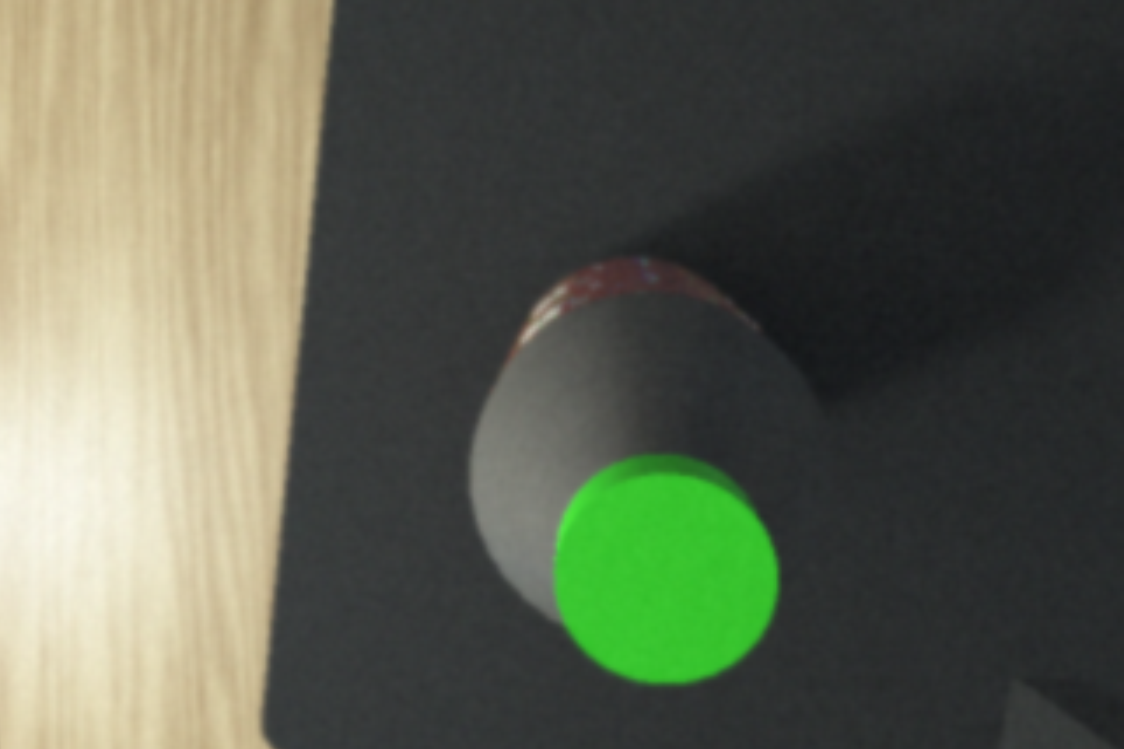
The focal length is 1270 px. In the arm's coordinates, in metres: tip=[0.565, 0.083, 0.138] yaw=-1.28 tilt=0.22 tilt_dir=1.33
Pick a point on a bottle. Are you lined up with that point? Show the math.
Bottle: pixel (649, 523)
Spot straight below the gripper: (541, 509)
Offset right in the picture ~ 0.017 m
Offset up in the picture ~ 0.007 m
Picture right, in the arm's axes = (cos(yaw), sin(yaw)) = (cos(-1.28), sin(-1.28)) = (0.287, -0.958)
Picture up, in the arm's axes = (-sin(yaw), cos(yaw)) = (0.958, 0.287)
Move = offset right * picture right + offset up * picture up = 0.017 * (0.287, -0.958) + 0.007 * (0.958, 0.287) = (0.012, -0.014) m
Goal = tip + move = (0.565, 0.083) + (0.012, -0.014) = (0.577, 0.069) m
Distance to move = sqrt(0.012**2 + (-0.014)**2) = 0.018 m
Lined up (within 0.02 m)? 0.018 < 0.02, so yes
